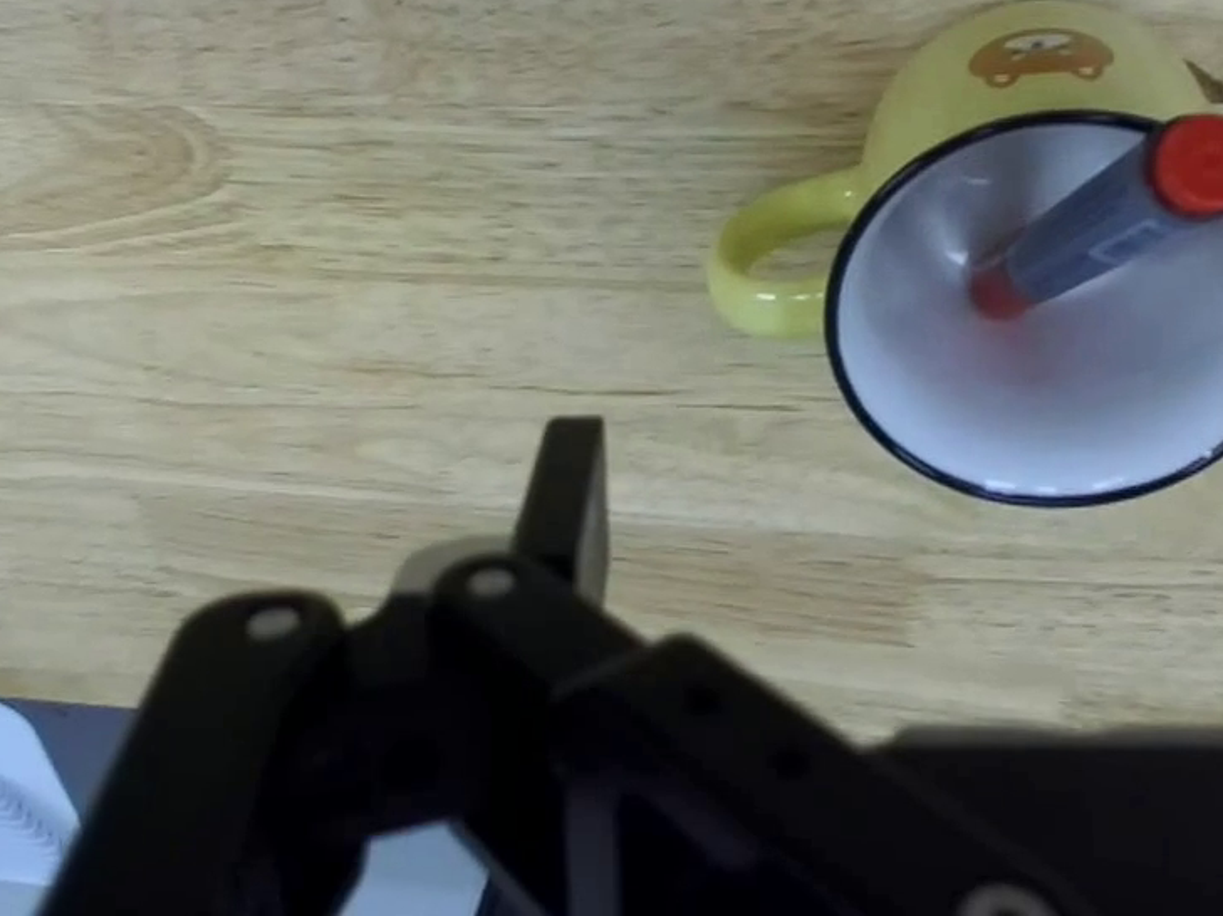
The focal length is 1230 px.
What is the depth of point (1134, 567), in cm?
40.6
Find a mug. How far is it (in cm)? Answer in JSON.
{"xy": [1052, 54], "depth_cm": 26.5}
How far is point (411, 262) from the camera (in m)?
0.38
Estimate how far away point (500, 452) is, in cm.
42.1
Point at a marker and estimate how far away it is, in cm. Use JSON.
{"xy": [1180, 183], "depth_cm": 20.9}
